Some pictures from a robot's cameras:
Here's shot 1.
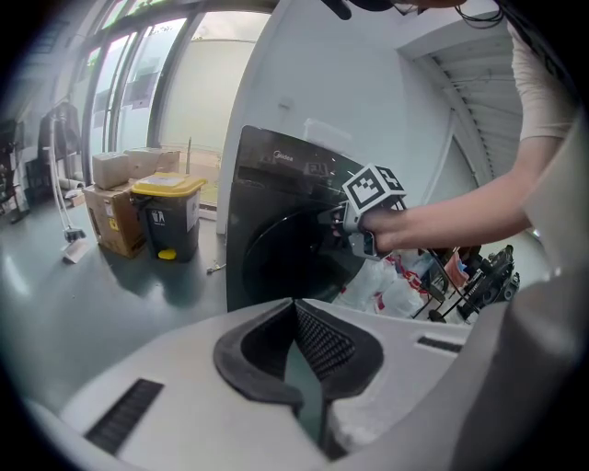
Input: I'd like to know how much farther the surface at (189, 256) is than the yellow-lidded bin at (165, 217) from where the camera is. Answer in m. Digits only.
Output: 0.194
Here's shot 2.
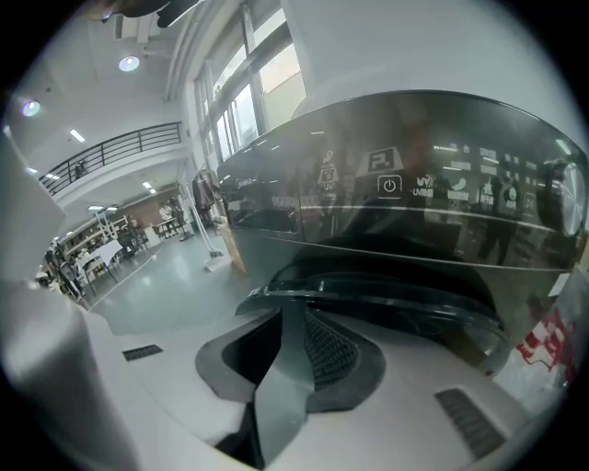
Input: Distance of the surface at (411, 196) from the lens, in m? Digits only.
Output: 0.088
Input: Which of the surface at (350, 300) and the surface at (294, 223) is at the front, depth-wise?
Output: surface at (350, 300)
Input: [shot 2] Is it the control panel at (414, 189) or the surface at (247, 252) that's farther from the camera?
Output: surface at (247, 252)
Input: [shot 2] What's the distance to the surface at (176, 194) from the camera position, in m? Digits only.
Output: 3.859
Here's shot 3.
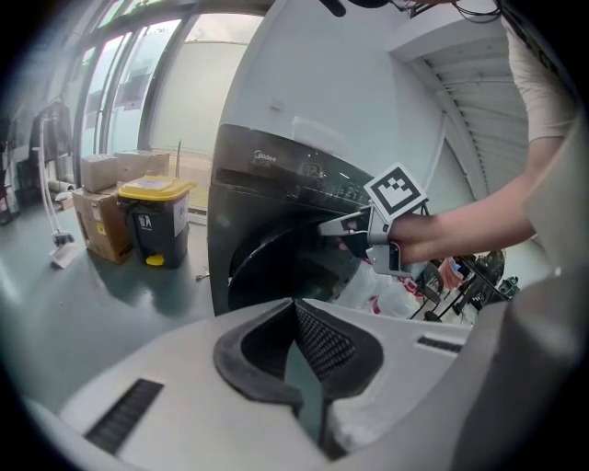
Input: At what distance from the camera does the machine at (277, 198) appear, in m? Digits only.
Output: 0.331
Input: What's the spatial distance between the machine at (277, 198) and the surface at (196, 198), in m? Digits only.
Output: 1.303
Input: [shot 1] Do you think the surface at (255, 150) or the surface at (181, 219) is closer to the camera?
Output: surface at (255, 150)
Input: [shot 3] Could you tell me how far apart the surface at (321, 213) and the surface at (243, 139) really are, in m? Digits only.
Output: 0.267
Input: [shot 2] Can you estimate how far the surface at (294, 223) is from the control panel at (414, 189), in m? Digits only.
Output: 0.124
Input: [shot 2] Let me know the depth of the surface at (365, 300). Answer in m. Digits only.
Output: 0.101
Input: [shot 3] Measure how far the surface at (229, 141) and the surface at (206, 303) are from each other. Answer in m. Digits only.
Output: 0.840
